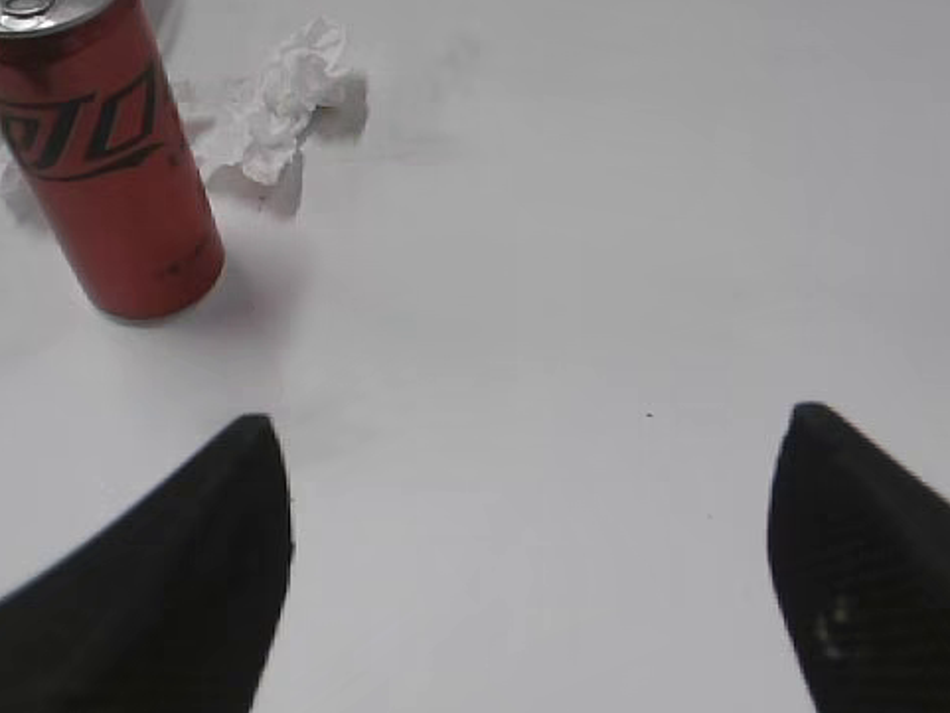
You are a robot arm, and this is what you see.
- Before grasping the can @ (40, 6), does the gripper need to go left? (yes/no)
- Yes.
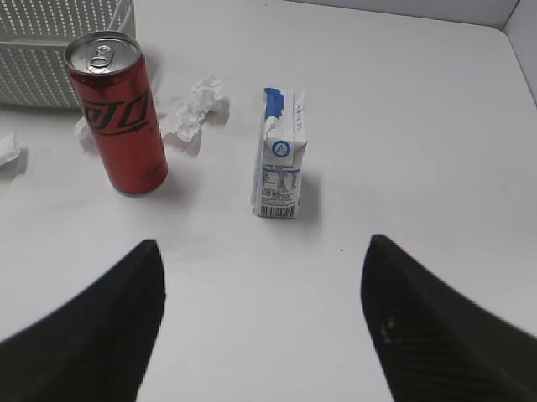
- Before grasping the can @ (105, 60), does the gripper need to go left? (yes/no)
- Yes.
